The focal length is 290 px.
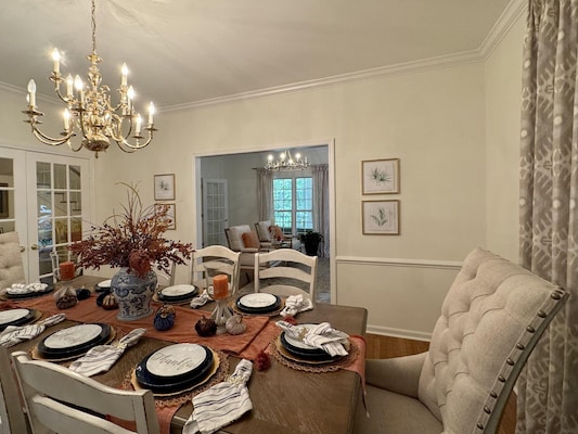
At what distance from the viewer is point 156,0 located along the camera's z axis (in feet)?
5.44

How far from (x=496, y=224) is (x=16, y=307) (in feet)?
11.3

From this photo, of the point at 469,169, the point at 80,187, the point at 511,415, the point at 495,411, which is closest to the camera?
the point at 495,411

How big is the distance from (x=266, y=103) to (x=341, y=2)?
5.06ft

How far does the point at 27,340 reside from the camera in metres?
1.25

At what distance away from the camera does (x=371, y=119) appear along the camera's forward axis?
290 cm

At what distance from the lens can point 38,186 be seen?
3086 millimetres

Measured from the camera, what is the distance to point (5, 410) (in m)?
0.84

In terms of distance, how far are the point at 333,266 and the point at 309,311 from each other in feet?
4.88

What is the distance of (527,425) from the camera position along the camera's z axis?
1622mm

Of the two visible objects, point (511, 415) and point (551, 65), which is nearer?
point (551, 65)

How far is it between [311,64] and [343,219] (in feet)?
5.10

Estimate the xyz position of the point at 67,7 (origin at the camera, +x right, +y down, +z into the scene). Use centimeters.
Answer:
(-142, -134, 166)

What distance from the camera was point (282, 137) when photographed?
3189 mm

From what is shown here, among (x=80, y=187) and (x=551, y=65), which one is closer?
(x=551, y=65)

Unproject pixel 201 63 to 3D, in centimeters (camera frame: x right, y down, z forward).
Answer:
(-81, -140, 249)

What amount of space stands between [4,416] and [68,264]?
118 centimetres

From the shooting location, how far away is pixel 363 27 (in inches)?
82.6

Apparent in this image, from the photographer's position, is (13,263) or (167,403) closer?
(167,403)

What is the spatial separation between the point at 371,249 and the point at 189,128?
263 cm

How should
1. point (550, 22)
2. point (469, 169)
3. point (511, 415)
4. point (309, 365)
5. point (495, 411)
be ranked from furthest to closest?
point (469, 169)
point (511, 415)
point (550, 22)
point (309, 365)
point (495, 411)

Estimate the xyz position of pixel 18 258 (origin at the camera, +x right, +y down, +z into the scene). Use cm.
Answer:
(-215, 33, 211)

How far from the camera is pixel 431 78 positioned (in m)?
2.71
